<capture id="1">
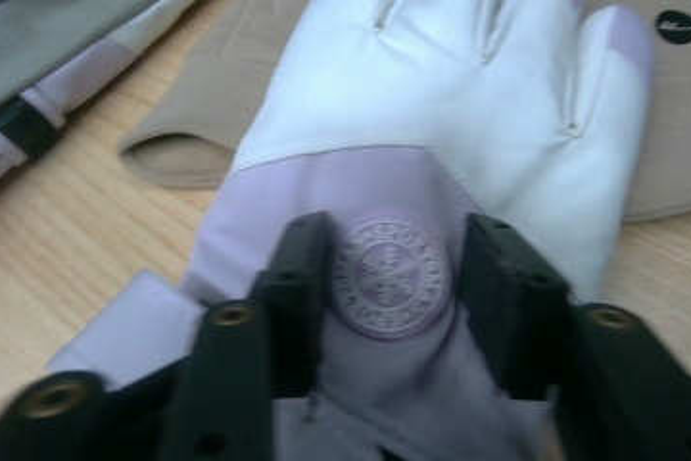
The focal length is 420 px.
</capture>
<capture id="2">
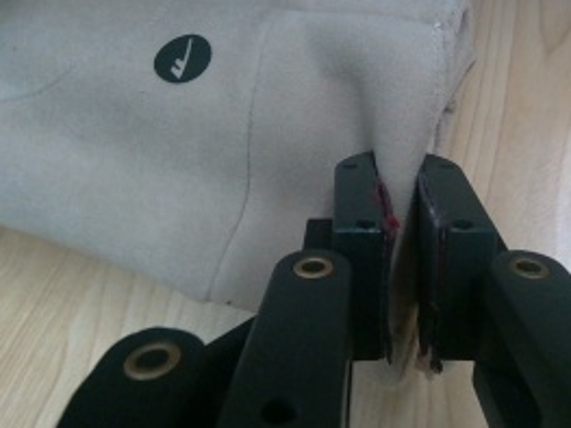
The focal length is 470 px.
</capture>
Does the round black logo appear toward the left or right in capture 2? left
